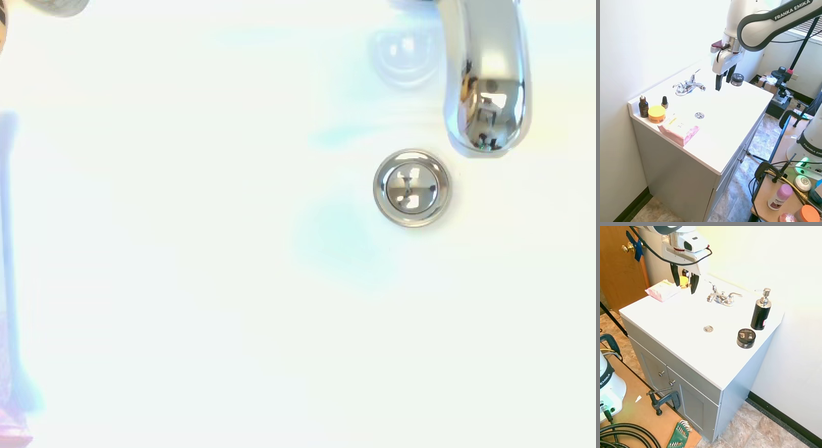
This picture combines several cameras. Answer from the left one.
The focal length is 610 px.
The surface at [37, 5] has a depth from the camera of 460 mm.
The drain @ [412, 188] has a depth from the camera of 433 mm.
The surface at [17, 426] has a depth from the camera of 445 mm.
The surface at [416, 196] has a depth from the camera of 432 mm.
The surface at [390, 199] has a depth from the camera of 434 mm.
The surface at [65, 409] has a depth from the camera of 446 mm.
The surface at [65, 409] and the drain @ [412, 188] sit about 295 mm from each other.
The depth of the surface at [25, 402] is 448 mm.
